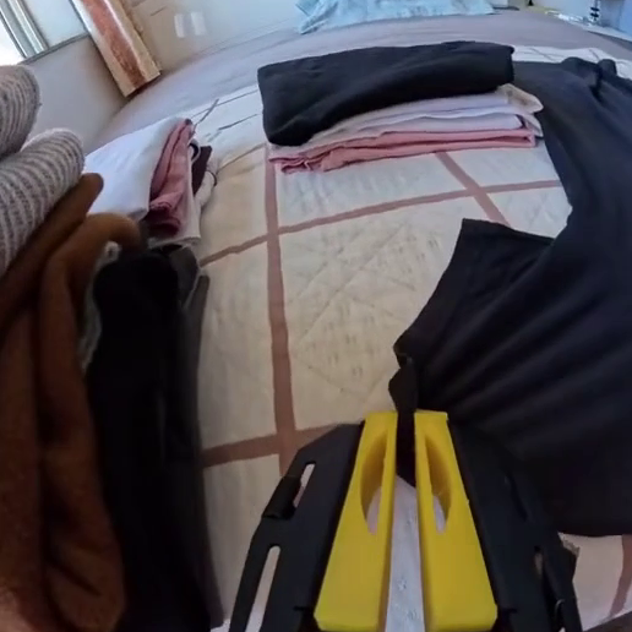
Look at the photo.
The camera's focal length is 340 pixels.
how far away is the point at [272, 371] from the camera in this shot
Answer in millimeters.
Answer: 221 millimeters
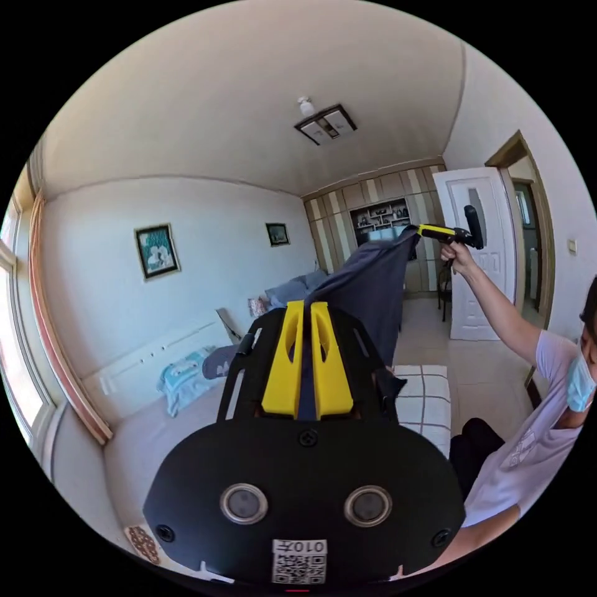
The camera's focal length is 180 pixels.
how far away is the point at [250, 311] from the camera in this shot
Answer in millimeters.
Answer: 2422 millimeters
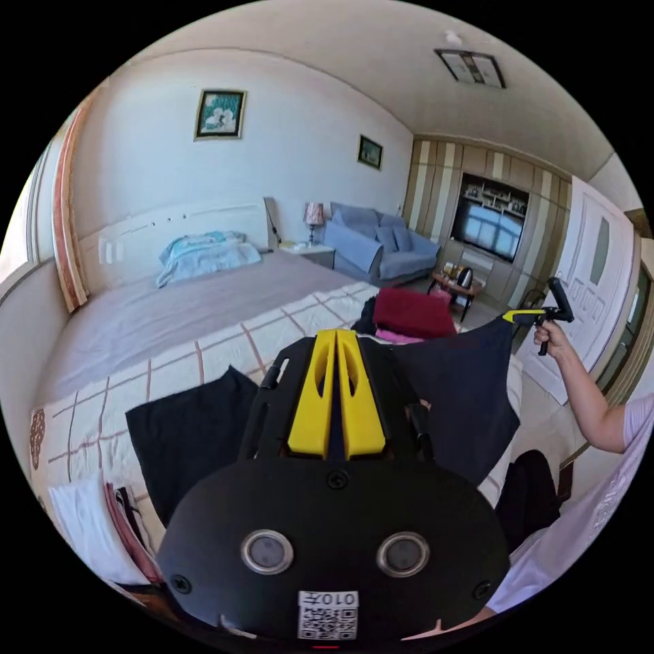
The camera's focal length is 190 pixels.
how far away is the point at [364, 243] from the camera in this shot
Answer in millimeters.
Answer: 1710 millimeters
